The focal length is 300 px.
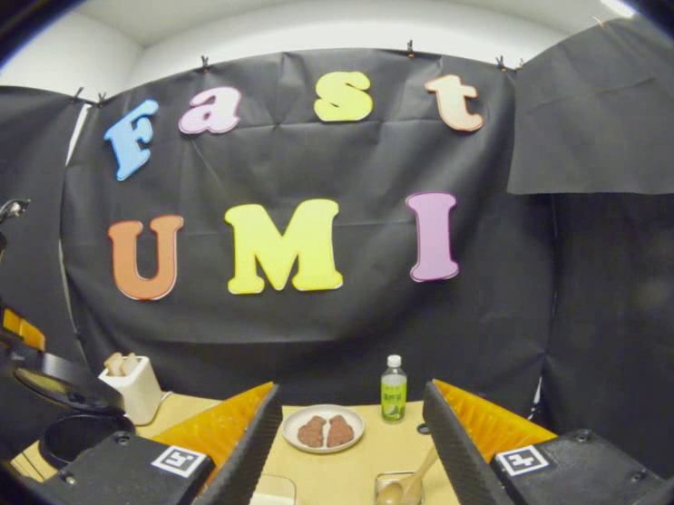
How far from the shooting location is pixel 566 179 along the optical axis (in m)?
0.632

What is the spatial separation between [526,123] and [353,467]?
131.1 cm

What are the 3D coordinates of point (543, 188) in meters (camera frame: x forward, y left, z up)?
(0.717, -0.633, 0.242)

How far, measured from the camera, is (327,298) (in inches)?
34.30

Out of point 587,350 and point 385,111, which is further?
point 385,111

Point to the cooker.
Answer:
(75, 436)

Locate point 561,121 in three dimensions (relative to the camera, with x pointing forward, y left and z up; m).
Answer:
(0.646, -0.723, 0.517)

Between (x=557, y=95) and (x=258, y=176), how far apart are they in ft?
3.623

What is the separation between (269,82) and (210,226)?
633 mm

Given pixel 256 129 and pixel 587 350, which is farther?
pixel 256 129

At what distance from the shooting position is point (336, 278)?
0.878 meters

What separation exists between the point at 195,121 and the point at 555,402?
1716 millimetres

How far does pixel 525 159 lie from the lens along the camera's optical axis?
800 millimetres

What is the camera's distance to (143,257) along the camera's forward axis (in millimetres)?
819

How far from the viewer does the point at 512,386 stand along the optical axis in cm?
82.1

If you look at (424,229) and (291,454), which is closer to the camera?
(291,454)

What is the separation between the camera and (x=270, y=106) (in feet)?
2.907

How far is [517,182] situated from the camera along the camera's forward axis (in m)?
0.817
